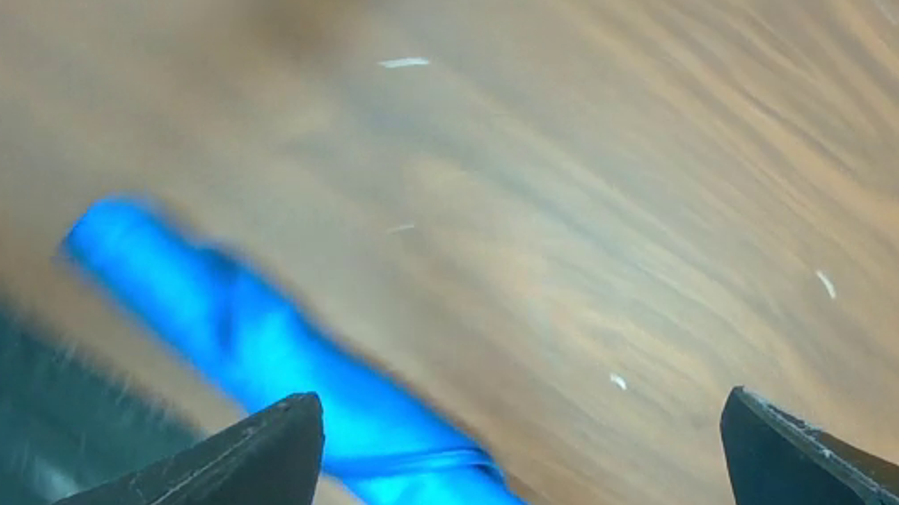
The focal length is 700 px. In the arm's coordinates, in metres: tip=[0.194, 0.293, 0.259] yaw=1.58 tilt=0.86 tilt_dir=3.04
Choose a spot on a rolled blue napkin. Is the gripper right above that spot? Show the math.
Rolled blue napkin: at (283, 363)
Where the gripper would land: (472, 344)
Offset right in the picture: about -0.097 m
Offset up in the picture: about -0.008 m
Picture right, in the arm's axes = (cos(yaw), sin(yaw)) = (cos(1.58), sin(1.58)) = (-0.009, 1.000)
Picture up, in the arm's axes = (-sin(yaw), cos(yaw)) = (-1.000, -0.009)
Move = offset right * picture right + offset up * picture up = -0.097 * (-0.009, 1.000) + (-0.008) * (-1.000, -0.009) = (0.009, -0.097) m
Goal = tip + move = (0.194, 0.293) + (0.009, -0.097) = (0.203, 0.196) m
Length of the move = sqrt(0.009^2 + (-0.097)^2) = 0.097 m
Lined up (within 0.02 m)? 0.097 >= 0.02, so no
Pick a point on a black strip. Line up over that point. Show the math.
Black strip: at (16, 402)
Where the gripper would land: (472, 344)
Offset right in the picture: about -0.240 m
Offset up in the picture: about -0.029 m
Picture right, in the arm's axes = (cos(yaw), sin(yaw)) = (cos(1.58), sin(1.58)) = (-0.009, 1.000)
Picture up, in the arm's axes = (-sin(yaw), cos(yaw)) = (-1.000, -0.009)
Move = offset right * picture right + offset up * picture up = -0.240 * (-0.009, 1.000) + (-0.029) * (-1.000, -0.009) = (0.031, -0.240) m
Goal = tip + move = (0.194, 0.293) + (0.031, -0.240) = (0.225, 0.053) m
Length of the move = sqrt(0.031^2 + (-0.240)^2) = 0.242 m
Lined up before the move (within 0.02 m)? 0.242 >= 0.02, so no
